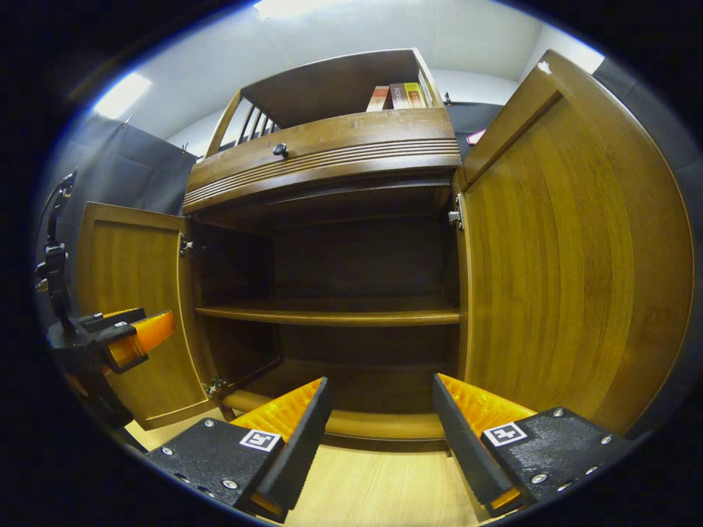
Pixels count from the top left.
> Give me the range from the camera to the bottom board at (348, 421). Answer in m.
0.420
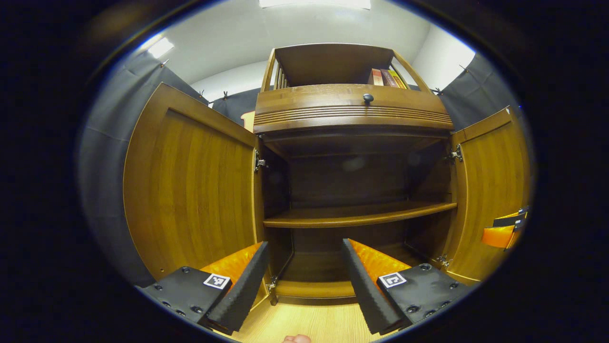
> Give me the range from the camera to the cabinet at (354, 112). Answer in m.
0.313
